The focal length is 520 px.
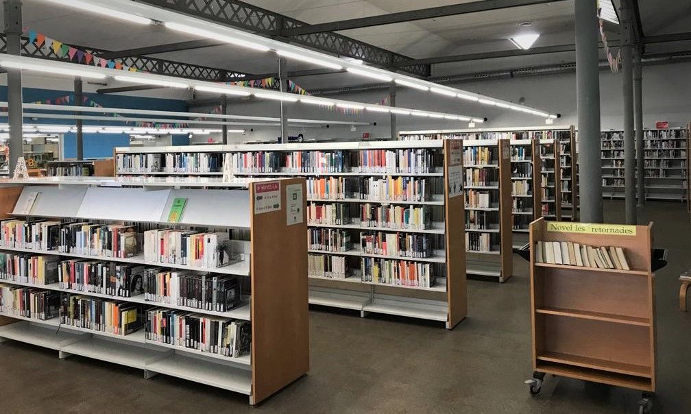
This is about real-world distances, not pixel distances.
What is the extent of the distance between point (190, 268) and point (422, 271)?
2.90 metres

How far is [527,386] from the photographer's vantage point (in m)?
4.54

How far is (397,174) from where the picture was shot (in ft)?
22.0

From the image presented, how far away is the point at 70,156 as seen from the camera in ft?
70.5

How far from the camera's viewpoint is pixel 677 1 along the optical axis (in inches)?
575

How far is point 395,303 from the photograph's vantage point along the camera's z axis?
6809mm

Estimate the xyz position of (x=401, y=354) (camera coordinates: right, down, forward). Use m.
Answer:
(0.58, 1.52, 5.40)

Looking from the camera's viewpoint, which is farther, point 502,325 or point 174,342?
point 502,325

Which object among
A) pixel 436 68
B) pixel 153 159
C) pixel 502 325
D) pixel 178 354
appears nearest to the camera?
pixel 178 354

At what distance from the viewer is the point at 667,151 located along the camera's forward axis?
1830 cm

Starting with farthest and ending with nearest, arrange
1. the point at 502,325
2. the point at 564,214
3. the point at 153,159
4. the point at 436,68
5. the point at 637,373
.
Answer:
the point at 436,68, the point at 564,214, the point at 153,159, the point at 502,325, the point at 637,373

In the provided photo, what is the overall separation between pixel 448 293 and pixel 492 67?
53.5ft

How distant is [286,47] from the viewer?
527 centimetres

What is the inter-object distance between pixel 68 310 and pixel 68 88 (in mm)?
17453

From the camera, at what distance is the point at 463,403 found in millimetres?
4273

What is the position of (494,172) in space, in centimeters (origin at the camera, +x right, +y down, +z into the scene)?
(249, -58, 874)

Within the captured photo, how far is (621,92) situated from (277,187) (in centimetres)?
1801

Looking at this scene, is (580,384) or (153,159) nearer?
(580,384)

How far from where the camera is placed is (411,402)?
432 centimetres

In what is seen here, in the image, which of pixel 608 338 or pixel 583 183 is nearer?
pixel 608 338

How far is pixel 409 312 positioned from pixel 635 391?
8.67 feet

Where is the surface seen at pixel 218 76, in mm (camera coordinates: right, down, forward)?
(-4605, -4729, 18984)

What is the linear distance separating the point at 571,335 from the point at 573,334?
0.07 ft
